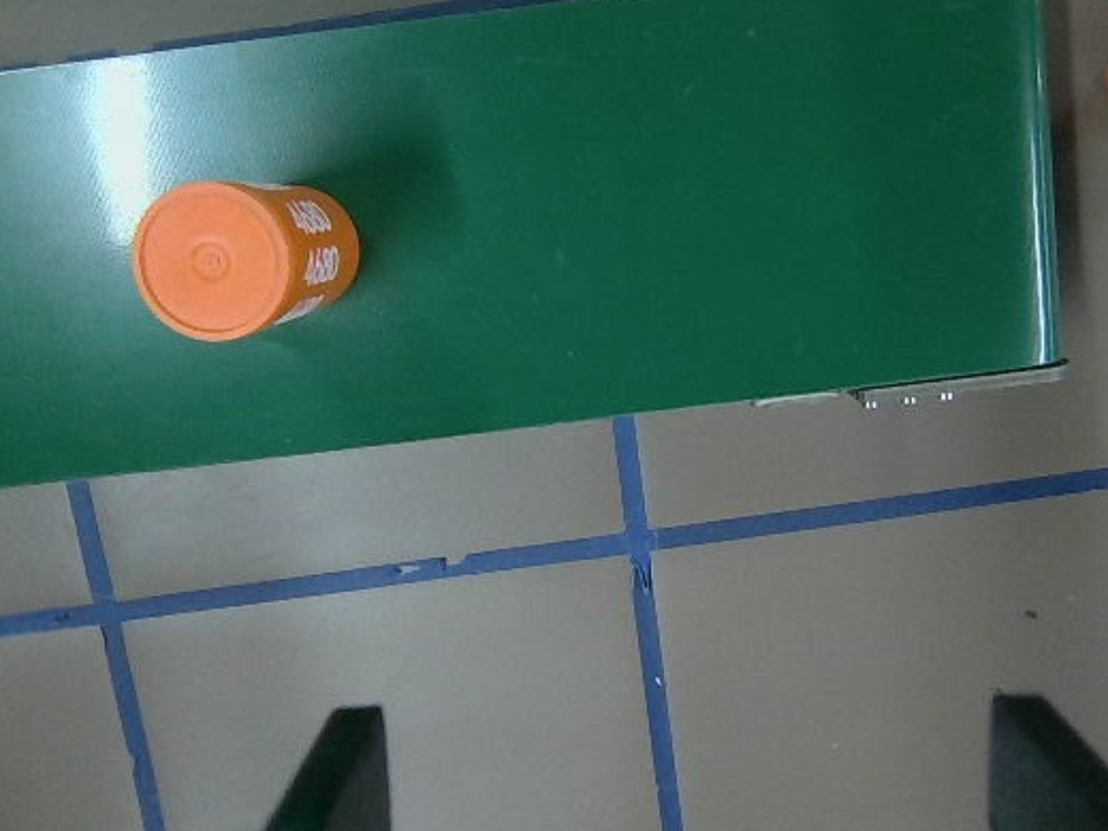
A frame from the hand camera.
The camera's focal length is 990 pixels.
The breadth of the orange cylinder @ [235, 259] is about 44 mm.
